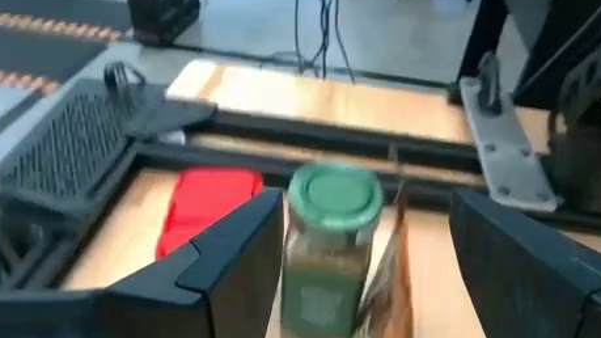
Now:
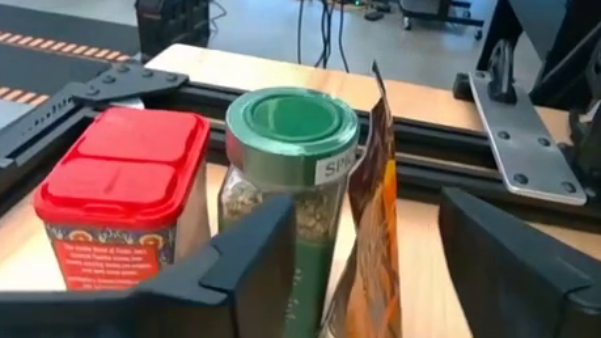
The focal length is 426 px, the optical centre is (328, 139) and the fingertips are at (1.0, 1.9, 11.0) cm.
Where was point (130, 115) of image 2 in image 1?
[201, 175]
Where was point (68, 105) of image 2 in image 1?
[121, 141]
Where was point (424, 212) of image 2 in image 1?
[432, 223]
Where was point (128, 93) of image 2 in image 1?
[171, 126]
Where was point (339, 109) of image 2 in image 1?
[370, 186]
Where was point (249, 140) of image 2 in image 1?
[306, 213]
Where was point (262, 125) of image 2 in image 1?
[315, 201]
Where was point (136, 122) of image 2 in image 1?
[211, 187]
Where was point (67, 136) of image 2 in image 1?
[126, 173]
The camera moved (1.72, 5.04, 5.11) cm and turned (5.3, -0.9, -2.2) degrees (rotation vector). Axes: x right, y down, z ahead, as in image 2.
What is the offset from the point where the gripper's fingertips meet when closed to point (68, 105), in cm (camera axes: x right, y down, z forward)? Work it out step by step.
Match in image 1: (121, 141)
Lens distortion: small
Corrected for the turn = (121, 141) rotated by (-5.3, 0.9, 2.2) degrees = (128, 173)
Shift in y = 173 - 105 = 68 px
Pixels from centre = 173 - 139 = 34 px
Depth = (focal length · move down - pixels from centre · move ahead) / shift = (426 · 5.04 - 34 · 5.11) / 68 = (2147.04 - 173.74) / 68 = 1973.3 / 68 = 29.0 cm
Right of the camera = (x - centre x) · depth / focal length = (68 - 328) · 29.0 / 426 = -17.7 cm
Down from the camera = (y - centre y) · depth / focal length = (105 - 139) · 29.0 / 426 = -2.3 cm
From the fingertips = (right, down, depth) - fingertips = (-17.7, -2.3, 29.0) - (1.0, 1.9, 11.0) = (-18.7, -4.2, 18.0) cm
Between the fingers? no
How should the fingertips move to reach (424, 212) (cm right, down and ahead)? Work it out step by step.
Match in image 1: (432, 223)
Lens distortion: small
Corrected for the turn = (432, 223) rotated by (-5.3, 0.9, 2.2) degrees = (437, 269)
Shift in y = 269 - 212 = 57 px
Pixels from centre = 269 - 139 = 130 px
Depth = (focal length · move down - pixels from centre · move ahead) / shift = (426 · 5.04 - 130 · 5.11) / 57 = (2147.04 - 664.3) / 57 = 1482.74 / 57 = 26.0 cm
Right of the camera = (x - centre x) · depth / focal length = (424 - 328) · 26.0 / 426 = 5.9 cm
Down from the camera = (y - centre y) · depth / focal length = (212 - 139) · 26.0 / 426 = 4.5 cm
From the fingertips = (right, down, depth) - fingertips = (5.9, 4.5, 26.0) - (1.0, 1.9, 11.0) = (4.9, 2.6, 15.0) cm
Between the fingers? no
